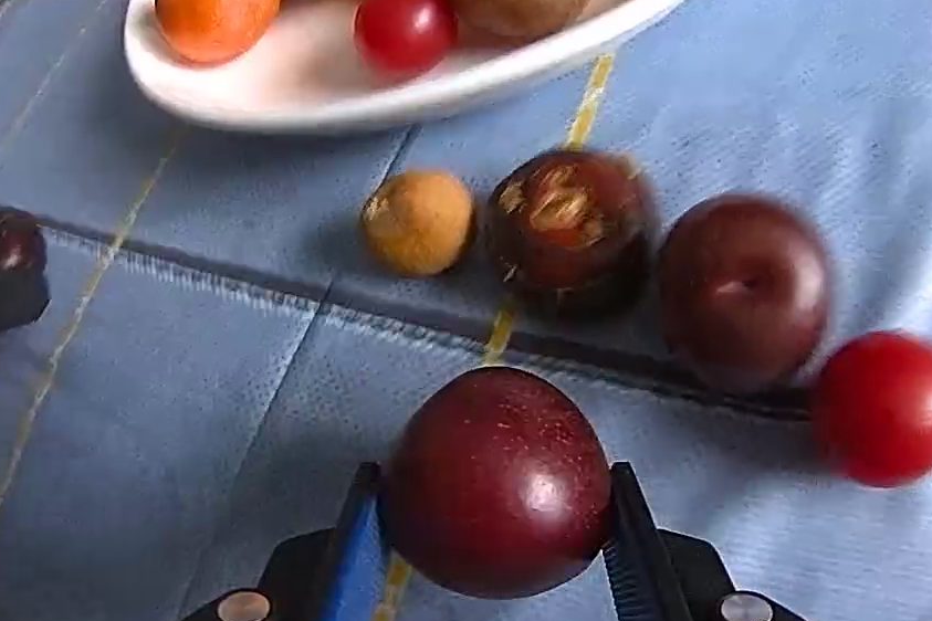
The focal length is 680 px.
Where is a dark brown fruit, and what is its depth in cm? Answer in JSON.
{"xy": [496, 482], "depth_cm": 10.0}
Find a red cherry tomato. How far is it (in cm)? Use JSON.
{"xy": [890, 402], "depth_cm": 10.9}
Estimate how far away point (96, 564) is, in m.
0.170
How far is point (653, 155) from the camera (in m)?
0.175
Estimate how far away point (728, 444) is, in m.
0.140
